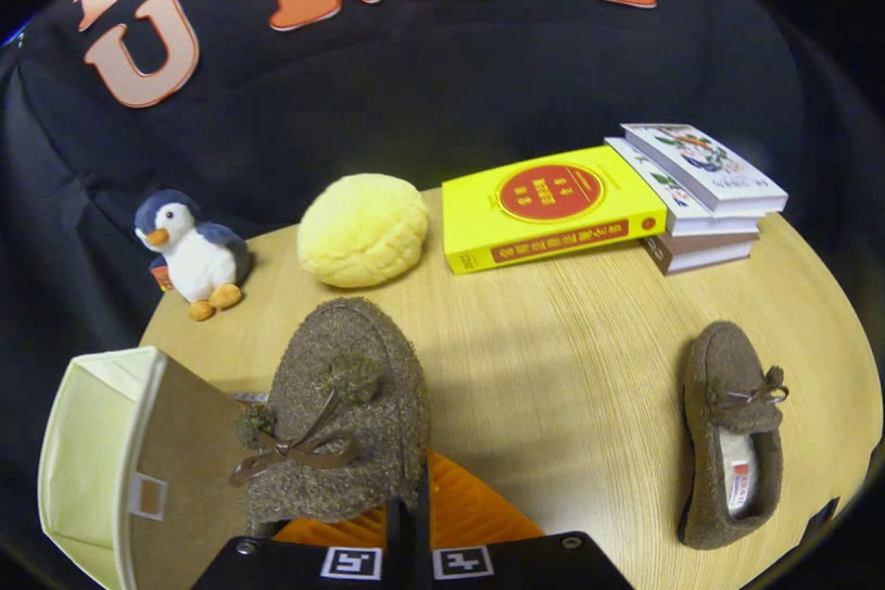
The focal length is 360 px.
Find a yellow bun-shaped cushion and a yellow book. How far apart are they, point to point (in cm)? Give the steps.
Yellow bun-shaped cushion: at (362, 229), depth ≈ 38.3 cm
Yellow book: at (552, 208), depth ≈ 38.5 cm
Difference across the image ≈ 22.4 cm
Depth difference = 38.5 - 38.3 = 0.2 cm
Distance = √(difference across the image² + depth difference²) = √(22.4² + 0.2²) = 22.4 cm
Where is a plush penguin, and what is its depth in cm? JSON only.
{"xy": [193, 251], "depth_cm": 46.1}
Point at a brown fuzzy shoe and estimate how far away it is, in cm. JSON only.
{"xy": [340, 414], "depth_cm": 12.9}
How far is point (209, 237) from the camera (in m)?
0.465
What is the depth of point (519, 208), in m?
0.408
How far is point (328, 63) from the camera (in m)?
0.431
